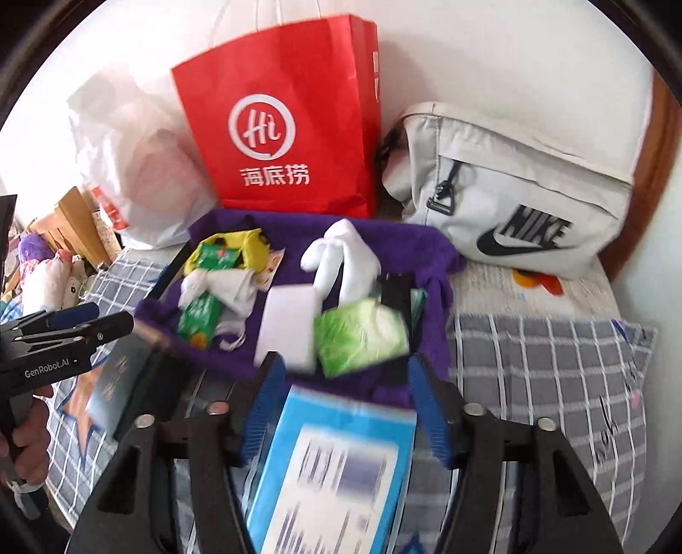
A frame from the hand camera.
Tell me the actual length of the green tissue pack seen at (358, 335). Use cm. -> approx. 7.8cm
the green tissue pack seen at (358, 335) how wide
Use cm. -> approx. 5.5cm
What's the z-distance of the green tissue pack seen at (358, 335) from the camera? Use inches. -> approx. 8.4in
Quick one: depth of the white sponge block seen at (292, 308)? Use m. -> approx. 0.238m
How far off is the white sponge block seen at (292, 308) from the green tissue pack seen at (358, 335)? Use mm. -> approx. 67mm
